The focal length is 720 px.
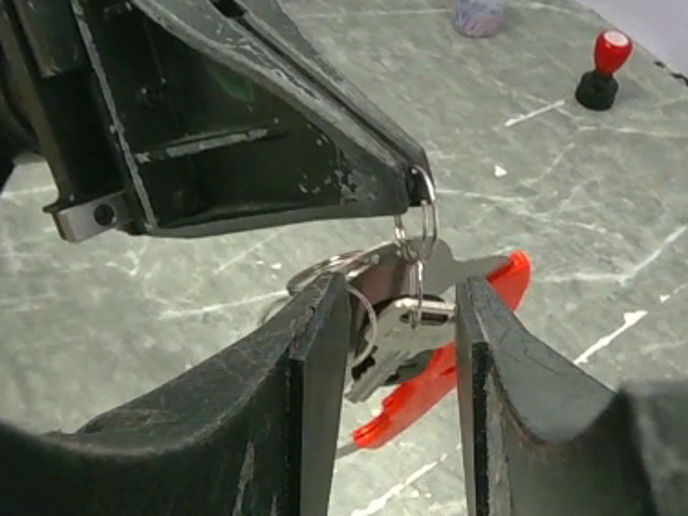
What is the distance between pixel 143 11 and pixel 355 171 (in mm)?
66

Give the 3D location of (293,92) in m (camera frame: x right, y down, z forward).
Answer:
(-0.012, -0.039, 0.171)

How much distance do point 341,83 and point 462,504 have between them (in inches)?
13.66

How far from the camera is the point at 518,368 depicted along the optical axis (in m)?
0.091

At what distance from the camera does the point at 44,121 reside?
199 mm

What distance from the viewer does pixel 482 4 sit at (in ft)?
2.413

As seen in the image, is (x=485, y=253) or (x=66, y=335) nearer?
(x=66, y=335)

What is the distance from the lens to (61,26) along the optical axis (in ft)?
0.620

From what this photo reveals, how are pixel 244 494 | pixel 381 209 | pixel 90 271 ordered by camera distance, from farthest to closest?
pixel 90 271 > pixel 381 209 > pixel 244 494

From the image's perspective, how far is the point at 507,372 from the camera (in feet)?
0.297

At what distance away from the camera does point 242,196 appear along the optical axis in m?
0.198

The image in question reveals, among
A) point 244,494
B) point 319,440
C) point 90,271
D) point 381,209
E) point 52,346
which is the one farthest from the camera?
point 90,271

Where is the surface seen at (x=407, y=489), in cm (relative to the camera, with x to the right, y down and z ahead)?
(4.0, 14.4, 45.9)

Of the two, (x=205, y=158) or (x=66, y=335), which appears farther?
(x=66, y=335)

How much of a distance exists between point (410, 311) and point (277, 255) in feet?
1.338

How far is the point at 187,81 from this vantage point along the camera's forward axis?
19.5cm

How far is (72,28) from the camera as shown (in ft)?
0.623

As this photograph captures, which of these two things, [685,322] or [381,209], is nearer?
[381,209]

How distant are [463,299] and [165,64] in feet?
0.381

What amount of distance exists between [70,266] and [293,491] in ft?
1.660

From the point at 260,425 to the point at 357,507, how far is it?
398mm

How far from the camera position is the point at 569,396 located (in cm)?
8.1

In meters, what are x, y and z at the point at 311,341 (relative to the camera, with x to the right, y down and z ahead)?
(-0.004, 0.012, 0.108)
